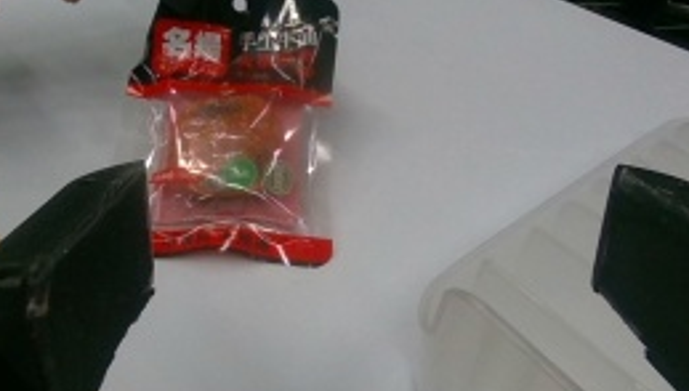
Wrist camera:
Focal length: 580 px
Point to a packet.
(235, 144)

